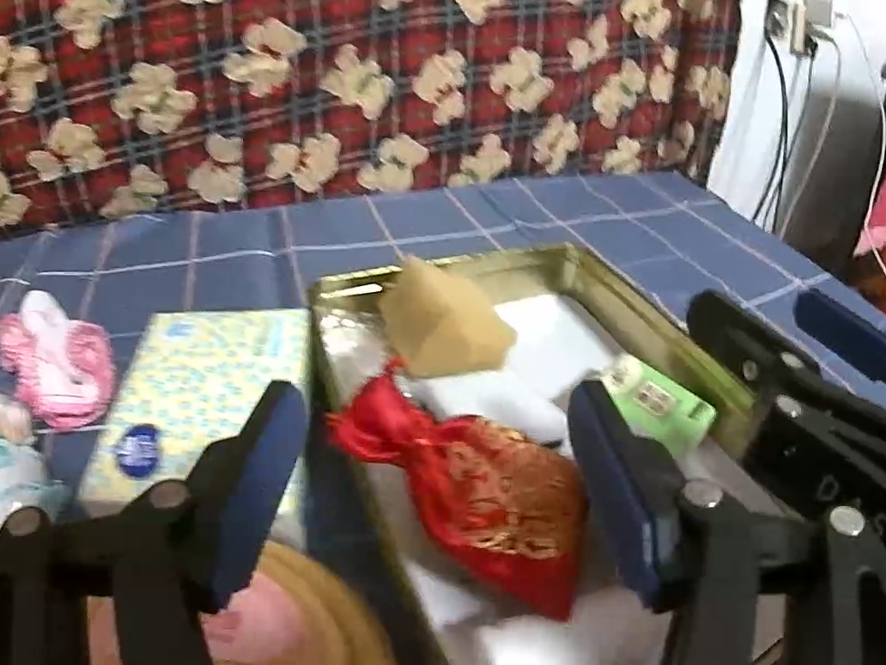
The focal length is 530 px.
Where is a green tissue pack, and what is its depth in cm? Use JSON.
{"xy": [664, 400], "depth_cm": 25.4}
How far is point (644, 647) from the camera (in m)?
0.145
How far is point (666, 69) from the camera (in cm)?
62.0
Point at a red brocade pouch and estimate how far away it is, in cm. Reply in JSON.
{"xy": [493, 486], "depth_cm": 17.4}
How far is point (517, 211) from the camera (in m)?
0.540
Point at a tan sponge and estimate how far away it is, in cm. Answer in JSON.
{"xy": [441, 323], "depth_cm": 26.2}
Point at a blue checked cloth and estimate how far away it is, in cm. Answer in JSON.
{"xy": [21, 263], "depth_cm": 37.9}
